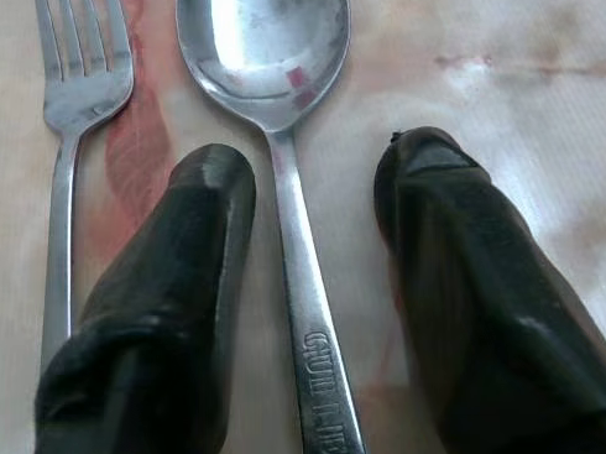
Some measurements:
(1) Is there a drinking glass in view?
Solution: No, there is no drinking glass in view.
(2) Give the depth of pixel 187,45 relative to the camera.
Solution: About 11.5 cm
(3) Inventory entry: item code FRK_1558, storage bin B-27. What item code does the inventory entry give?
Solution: FRK_1558
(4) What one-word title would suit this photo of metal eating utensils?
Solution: Cutlery
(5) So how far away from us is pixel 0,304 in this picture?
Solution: About 10.0 cm
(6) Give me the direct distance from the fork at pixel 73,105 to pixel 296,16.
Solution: About 5.5 cm
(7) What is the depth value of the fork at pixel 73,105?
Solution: About 11.4 cm
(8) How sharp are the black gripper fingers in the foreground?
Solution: Somewhat blurry
